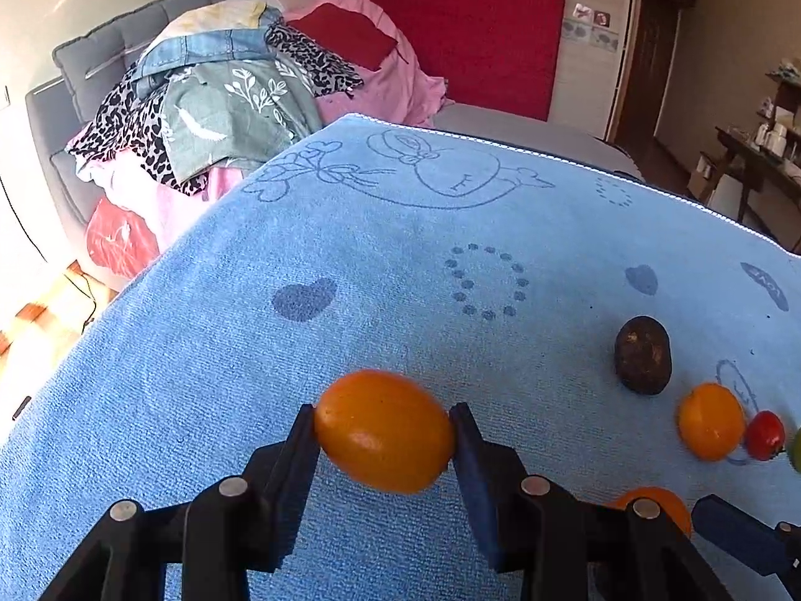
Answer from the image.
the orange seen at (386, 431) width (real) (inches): 1.7
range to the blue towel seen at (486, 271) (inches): 9.0
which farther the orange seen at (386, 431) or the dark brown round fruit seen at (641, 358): dark brown round fruit
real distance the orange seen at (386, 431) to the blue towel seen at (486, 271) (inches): 6.0
